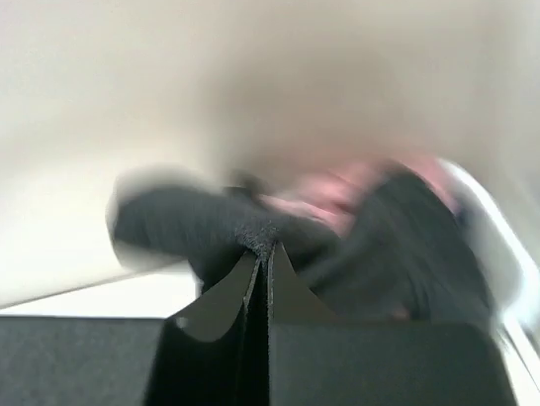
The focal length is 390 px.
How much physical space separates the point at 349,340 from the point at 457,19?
0.534 m

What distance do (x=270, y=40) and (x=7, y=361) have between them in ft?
1.532

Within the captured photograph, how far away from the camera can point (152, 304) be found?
0.755 m

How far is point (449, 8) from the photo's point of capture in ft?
1.455

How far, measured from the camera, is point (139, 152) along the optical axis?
1.823 ft

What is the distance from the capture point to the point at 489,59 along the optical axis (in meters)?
0.498

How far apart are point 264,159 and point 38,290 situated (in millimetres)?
572

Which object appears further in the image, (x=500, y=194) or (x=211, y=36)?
(x=500, y=194)

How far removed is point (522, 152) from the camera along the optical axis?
1.571ft

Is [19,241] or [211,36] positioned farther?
[19,241]

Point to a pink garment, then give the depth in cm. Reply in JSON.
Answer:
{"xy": [313, 205], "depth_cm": 59.5}

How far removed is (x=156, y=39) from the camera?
0.432 m

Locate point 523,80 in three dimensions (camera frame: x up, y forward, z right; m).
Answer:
(0.146, 0.443, 0.304)

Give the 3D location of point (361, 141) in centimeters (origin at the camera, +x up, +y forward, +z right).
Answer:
(9.6, 59.2, 14.3)

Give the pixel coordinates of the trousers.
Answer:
(402,253)

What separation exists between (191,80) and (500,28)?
0.389 meters

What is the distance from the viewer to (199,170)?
598 millimetres

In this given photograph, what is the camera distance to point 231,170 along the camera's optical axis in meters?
0.608

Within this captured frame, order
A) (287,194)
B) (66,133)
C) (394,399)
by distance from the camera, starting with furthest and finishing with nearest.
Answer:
(287,194) > (66,133) > (394,399)
